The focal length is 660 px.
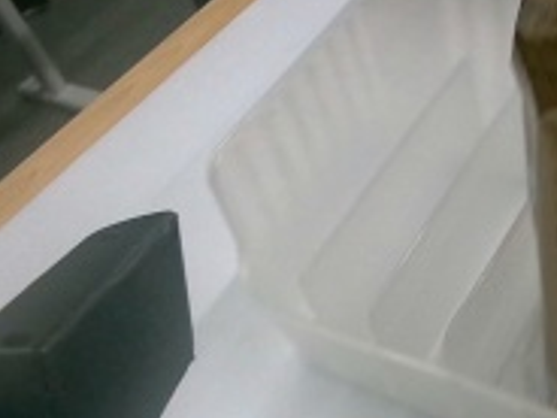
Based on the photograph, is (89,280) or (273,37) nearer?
(89,280)

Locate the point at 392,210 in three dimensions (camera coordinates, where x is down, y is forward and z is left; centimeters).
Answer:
(0.1, 29.6, -5.2)

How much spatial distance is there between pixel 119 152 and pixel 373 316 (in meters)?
0.209

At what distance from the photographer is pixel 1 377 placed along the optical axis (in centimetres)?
7.2

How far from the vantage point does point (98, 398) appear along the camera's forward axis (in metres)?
0.080

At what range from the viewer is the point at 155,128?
0.418 meters

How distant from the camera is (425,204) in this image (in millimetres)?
303

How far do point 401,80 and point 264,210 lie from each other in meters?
0.090

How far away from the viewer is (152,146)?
15.97 inches

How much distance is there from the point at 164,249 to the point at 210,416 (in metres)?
0.181

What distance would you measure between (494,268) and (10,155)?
5.333 ft

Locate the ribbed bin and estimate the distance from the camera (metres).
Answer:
[286,180], 0.250 metres

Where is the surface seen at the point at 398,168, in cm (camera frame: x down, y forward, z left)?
(-1.8, 29.4, -5.4)

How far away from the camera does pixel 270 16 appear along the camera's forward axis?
1.564ft

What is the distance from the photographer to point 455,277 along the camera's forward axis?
273mm

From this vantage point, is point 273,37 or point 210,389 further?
point 273,37

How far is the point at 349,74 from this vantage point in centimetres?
26.8

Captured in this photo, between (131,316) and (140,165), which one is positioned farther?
(140,165)
